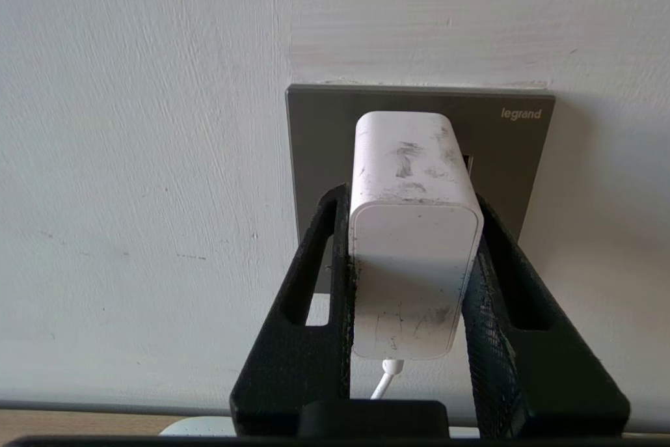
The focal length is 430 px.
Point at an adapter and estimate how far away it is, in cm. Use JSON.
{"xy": [412, 232], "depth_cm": 9.6}
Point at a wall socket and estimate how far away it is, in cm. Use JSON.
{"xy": [516, 148], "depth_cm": 15.1}
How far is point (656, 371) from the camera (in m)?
0.229
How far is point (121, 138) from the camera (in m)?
0.162
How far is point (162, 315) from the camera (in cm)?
21.1
